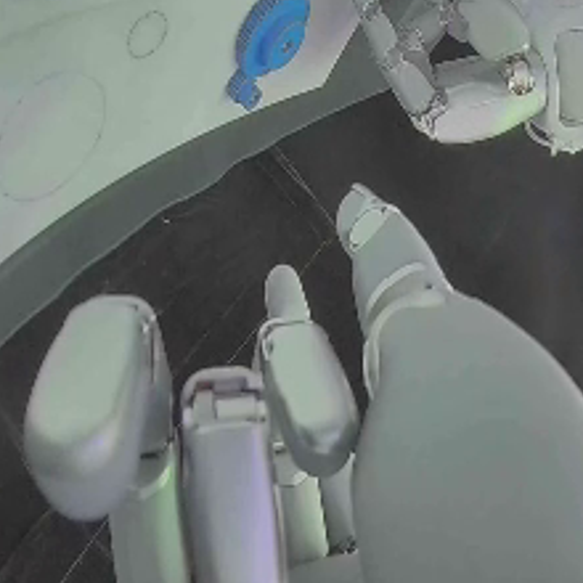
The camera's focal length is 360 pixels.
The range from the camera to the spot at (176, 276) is 0.753 metres.
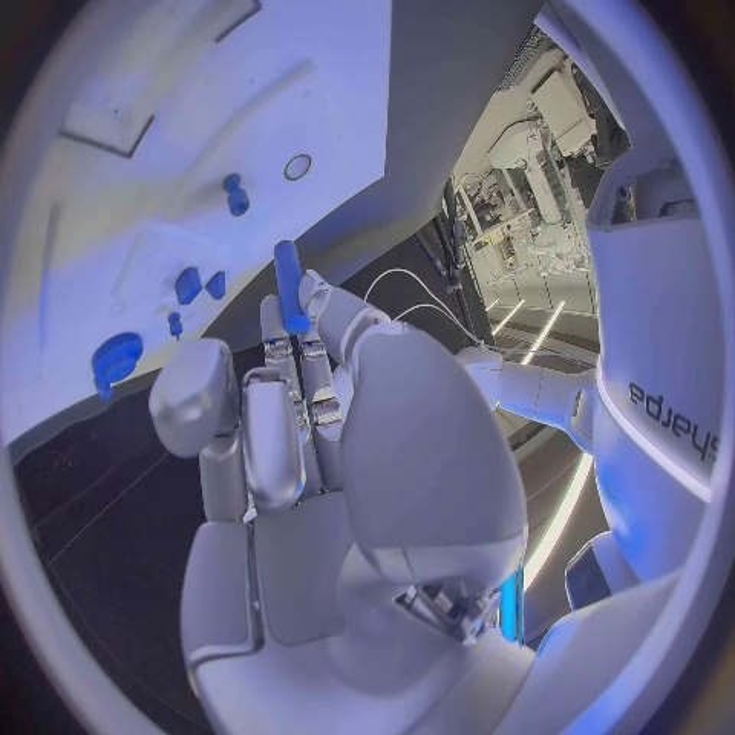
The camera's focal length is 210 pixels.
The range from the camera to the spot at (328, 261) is 0.389 metres.
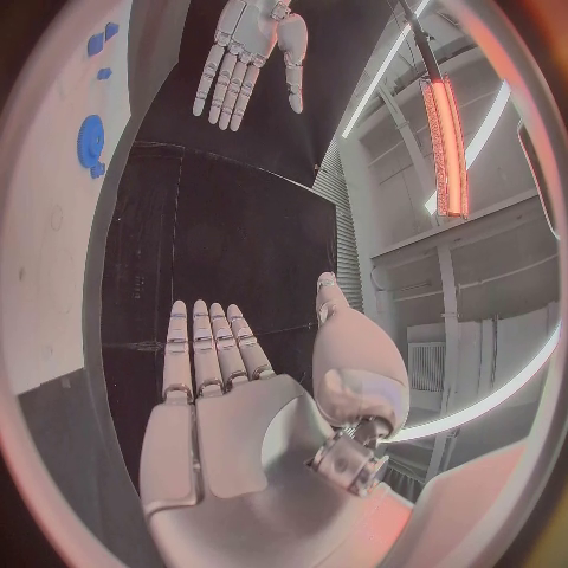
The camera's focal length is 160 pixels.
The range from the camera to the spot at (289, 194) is 1.006 metres.
